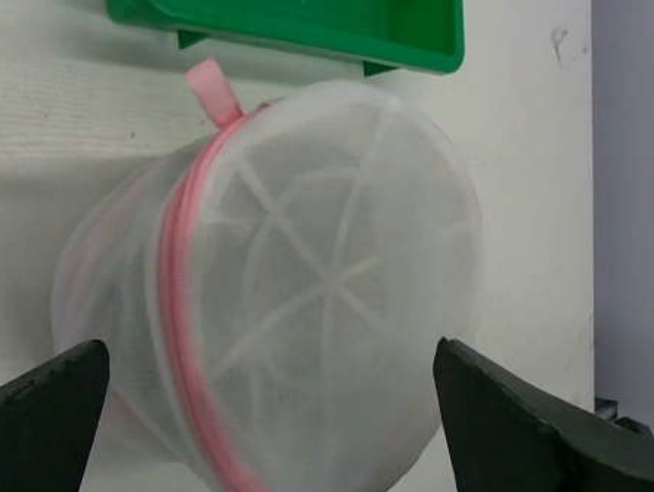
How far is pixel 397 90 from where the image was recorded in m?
0.454

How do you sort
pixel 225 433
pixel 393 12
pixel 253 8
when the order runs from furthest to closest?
pixel 393 12, pixel 253 8, pixel 225 433

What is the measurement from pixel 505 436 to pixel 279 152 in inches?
4.49

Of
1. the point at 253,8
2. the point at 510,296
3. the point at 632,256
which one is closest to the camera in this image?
the point at 253,8

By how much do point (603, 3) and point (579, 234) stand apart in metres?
0.303

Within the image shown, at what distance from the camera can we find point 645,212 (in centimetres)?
72.3

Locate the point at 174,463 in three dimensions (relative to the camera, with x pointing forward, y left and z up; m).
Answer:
(0.319, 0.086, -0.122)

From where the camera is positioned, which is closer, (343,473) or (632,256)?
(343,473)

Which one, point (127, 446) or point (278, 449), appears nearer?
point (278, 449)

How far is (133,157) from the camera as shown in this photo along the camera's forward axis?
30.2cm

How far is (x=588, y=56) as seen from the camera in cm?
70.6

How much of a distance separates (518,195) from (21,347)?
479 millimetres

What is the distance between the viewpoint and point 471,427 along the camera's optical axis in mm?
121

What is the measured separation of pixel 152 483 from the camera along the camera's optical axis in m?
0.309

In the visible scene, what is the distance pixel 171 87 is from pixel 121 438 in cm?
19.0

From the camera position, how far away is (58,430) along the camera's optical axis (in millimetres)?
114

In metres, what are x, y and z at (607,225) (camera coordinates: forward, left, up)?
(0.754, -0.364, 0.027)

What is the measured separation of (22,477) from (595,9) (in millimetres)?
838

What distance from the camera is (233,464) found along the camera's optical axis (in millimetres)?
175

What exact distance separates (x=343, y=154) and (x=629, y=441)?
13.3 cm

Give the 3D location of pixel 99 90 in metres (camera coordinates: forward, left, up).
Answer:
(0.289, 0.115, 0.079)

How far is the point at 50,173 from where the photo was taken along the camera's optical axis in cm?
27.2

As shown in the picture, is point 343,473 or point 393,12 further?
point 393,12
